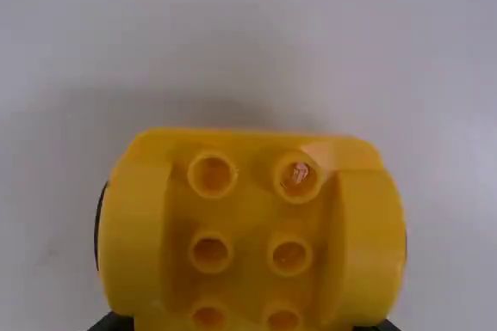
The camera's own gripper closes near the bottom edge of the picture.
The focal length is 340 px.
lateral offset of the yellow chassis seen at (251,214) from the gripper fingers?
0.002 m to the right
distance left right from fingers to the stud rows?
0.006 m to the left
